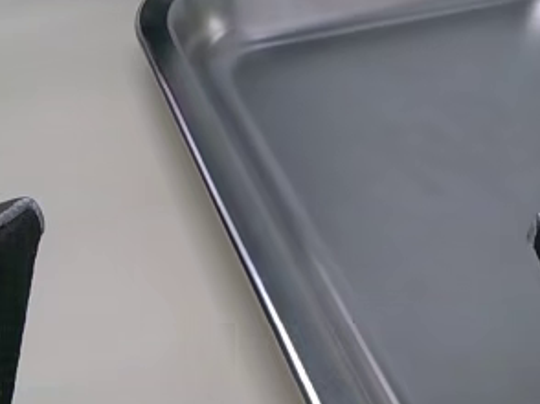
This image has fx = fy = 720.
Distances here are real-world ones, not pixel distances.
The spot at column 197, row 74 and the spot at column 278, row 164 sit about 0.04 m from each other.
Compared with the spot at column 456, row 223, the spot at column 315, row 26 is farther from the lens by 0.07 m.
Comparing the spot at column 278, row 164 with the spot at column 206, row 329, the nearer to the camera is the spot at column 206, row 329.
Measured from the camera, the spot at column 197, row 74 is 0.23 m away.
The spot at column 456, row 223 and the spot at column 450, row 131 sit about 0.04 m from each other.
The picture puts the spot at column 452, row 122 at a depth of 0.24 m.
